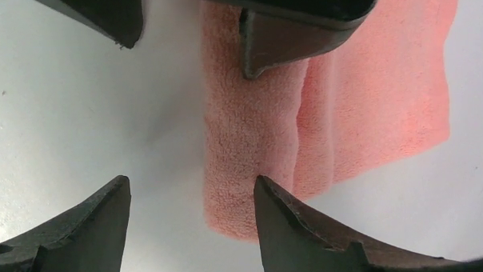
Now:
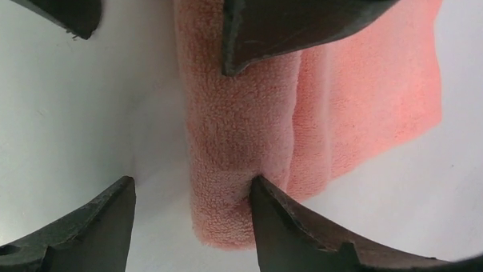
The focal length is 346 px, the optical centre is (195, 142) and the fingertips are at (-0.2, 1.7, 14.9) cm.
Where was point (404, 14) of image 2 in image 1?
[412, 34]
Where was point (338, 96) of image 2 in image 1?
[343, 105]
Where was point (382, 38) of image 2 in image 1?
[389, 54]
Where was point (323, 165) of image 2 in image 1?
[326, 167]
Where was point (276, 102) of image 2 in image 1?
[283, 97]
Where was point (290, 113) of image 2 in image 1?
[295, 111]
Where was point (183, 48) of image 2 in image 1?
[207, 50]
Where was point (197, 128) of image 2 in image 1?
[213, 121]
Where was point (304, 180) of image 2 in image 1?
[308, 179]
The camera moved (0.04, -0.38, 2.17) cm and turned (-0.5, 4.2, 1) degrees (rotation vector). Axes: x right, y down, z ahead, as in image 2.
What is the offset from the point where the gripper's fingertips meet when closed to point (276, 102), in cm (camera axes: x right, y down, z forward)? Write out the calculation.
Same point in image 1: (283, 97)
Lens distortion: too large to triangulate
Depth by eye ≈ 13.6 cm
Right of the camera = (x − centre x) × depth ÷ focal length = (276 − 195) × 13.6 ÷ 346 = 3.2 cm
Down from the camera = (y − centre y) × depth ÷ focal length = (102 − 142) × 13.6 ÷ 346 = -1.6 cm
Offset = (right, down, depth) − fingertips = (3.2, -1.6, 13.6) − (-0.2, 1.7, 14.9) = (3.4, -3.3, -1.3) cm
Between the fingers? no
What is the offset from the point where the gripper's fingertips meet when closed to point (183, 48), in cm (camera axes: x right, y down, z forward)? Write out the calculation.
Same point in image 1: (207, 50)
Lens distortion: small
With the camera's turn undone = (207, 50) rotated by (0.5, -4.2, -1) degrees = (180, 47)
Shift in x = 180 − 183 = -3 px, too small to triangulate
Depth by eye ≈ 13.3 cm
Right of the camera = (x − centre x) × depth ÷ focal length = (183 − 195) × 13.3 ÷ 346 = -0.5 cm
Down from the camera = (y − centre y) × depth ÷ focal length = (48 − 142) × 13.3 ÷ 346 = -3.6 cm
Offset = (right, down, depth) − fingertips = (-0.5, -3.6, 13.3) − (-0.2, 1.7, 14.9) = (-0.3, -5.3, -1.6) cm
Between the fingers? no
